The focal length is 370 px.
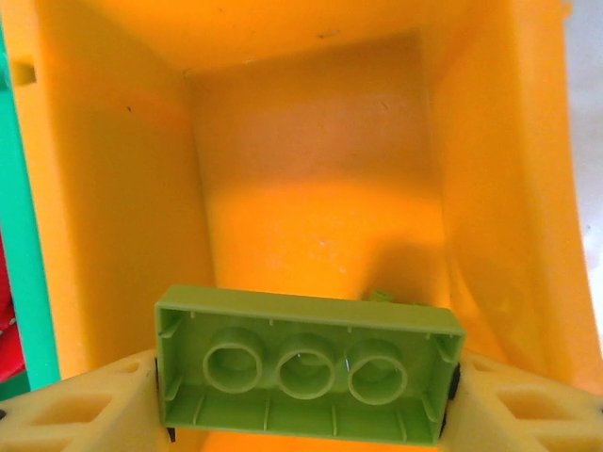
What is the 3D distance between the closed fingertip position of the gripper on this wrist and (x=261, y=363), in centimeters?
1.8

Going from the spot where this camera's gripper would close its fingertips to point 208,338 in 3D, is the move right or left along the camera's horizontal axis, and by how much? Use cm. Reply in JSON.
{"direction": "left", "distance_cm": 2.1}

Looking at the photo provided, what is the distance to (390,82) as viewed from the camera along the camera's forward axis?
0.147 meters

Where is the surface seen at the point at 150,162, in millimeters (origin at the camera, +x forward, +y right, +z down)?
(122, -50, -22)

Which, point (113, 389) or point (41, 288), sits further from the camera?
point (41, 288)

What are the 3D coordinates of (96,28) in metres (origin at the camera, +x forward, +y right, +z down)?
(0.102, -0.057, -0.056)

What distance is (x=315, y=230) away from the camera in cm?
15.7

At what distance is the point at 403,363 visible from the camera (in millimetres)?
82

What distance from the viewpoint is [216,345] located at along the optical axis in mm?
77

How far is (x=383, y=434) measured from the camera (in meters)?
0.083

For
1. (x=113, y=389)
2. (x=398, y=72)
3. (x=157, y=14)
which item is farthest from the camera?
(x=398, y=72)

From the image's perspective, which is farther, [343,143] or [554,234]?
[343,143]

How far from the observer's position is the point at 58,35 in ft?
0.291

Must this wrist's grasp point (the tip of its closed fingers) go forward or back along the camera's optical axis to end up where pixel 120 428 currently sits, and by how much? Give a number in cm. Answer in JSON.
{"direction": "back", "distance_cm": 2.8}

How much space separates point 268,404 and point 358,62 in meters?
0.128

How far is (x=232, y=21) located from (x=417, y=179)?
0.091m

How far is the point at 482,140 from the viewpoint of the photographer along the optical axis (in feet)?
0.323

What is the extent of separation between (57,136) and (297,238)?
0.308 ft

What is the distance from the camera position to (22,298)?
93mm

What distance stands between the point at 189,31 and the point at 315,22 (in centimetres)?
4.6

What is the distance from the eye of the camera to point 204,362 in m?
0.079

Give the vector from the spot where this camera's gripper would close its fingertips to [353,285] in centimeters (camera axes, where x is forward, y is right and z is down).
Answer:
(6.2, 2.1, -1.2)

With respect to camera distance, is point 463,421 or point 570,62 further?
point 570,62

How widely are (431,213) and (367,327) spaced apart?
8.7cm

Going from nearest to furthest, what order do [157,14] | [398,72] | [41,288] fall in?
1. [41,288]
2. [157,14]
3. [398,72]

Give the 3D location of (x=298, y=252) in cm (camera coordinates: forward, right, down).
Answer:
(15.8, -0.1, 1.0)

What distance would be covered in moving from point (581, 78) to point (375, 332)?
0.132 m
